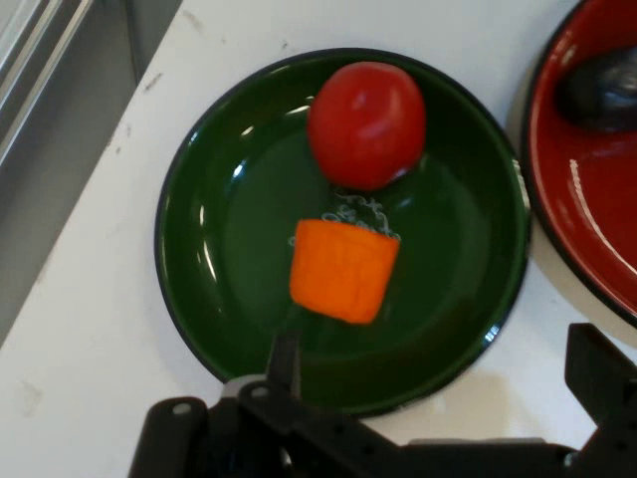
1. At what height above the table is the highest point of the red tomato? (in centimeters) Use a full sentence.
The top of the red tomato is 6.4 centimetres above the table.
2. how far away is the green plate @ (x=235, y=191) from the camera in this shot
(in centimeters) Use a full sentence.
The distance from the camera to the green plate @ (x=235, y=191) is 40.5 centimetres.
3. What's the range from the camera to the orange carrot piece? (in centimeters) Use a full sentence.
The z-distance from the camera to the orange carrot piece is 32.2 centimetres.
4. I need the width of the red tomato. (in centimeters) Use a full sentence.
The estimated width of the red tomato is 6.7 centimetres.
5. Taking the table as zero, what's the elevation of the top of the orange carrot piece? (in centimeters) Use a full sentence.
The top of the orange carrot piece is 6.4 centimetres above the table.
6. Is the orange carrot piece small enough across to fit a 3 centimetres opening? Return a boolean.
false
